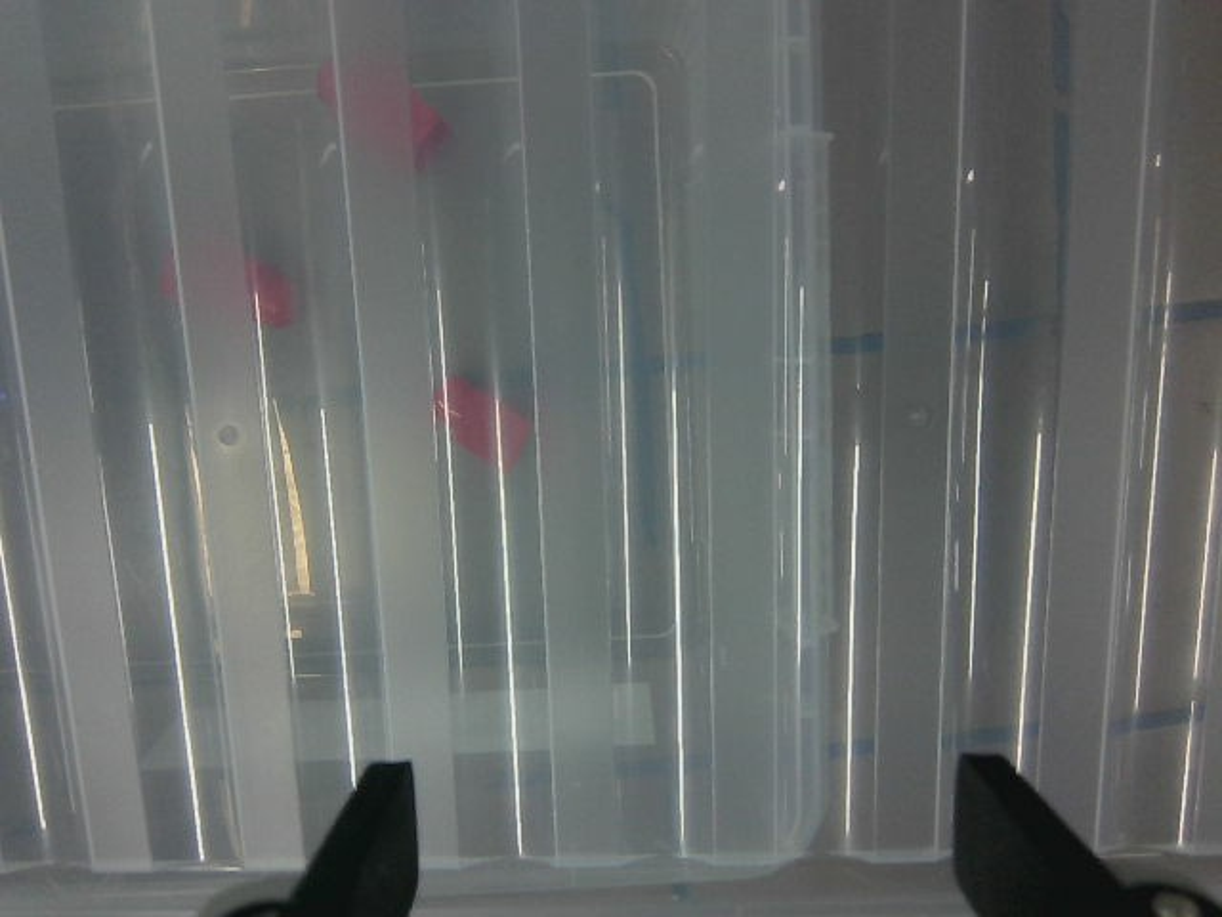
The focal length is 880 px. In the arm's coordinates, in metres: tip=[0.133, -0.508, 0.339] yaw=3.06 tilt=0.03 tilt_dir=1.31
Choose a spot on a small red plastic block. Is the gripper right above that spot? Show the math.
Small red plastic block: at (464, 405)
Where the gripper would land: (651, 562)
Offset right in the picture ≈ -0.066 m
Offset up in the picture ≈ 0.060 m
Picture right, in the arm's axes = (cos(yaw), sin(yaw)) = (cos(3.06), sin(3.06)) = (-0.997, 0.082)
Picture up, in the arm's axes = (-sin(yaw), cos(yaw)) = (-0.082, -0.997)
Move = offset right · picture right + offset up · picture up = -0.066 · (-0.997, 0.082) + 0.060 · (-0.082, -0.997) = (0.061, -0.065) m
Target = tip + move = (0.133, -0.508) + (0.061, -0.065) = (0.194, -0.573) m
Distance to move = √(0.061² + (-0.065)²) = 0.089 m
Lined up (within 0.02 m)? 0.089 ≥ 0.02, so no
